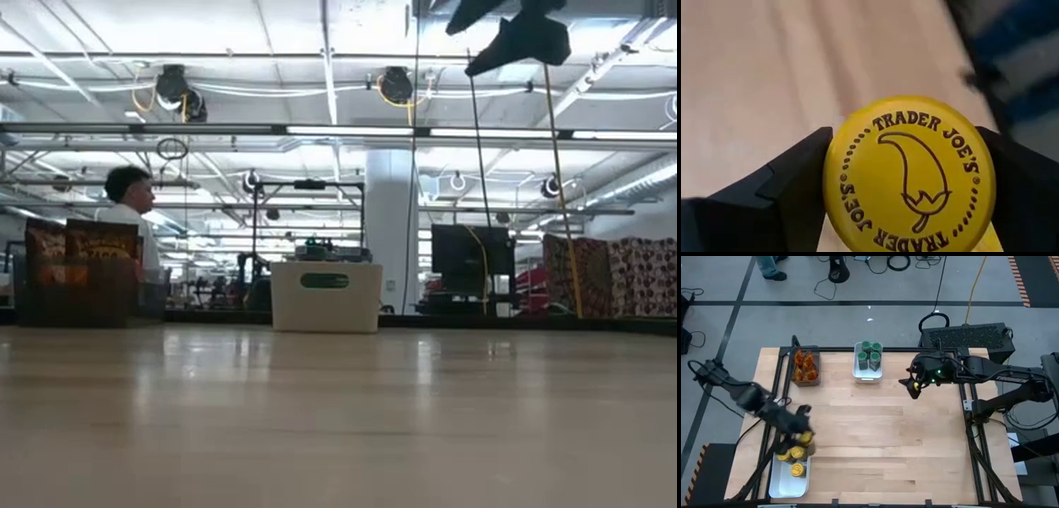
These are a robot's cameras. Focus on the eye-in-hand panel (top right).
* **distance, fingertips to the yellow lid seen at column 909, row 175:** 0.030 metres.
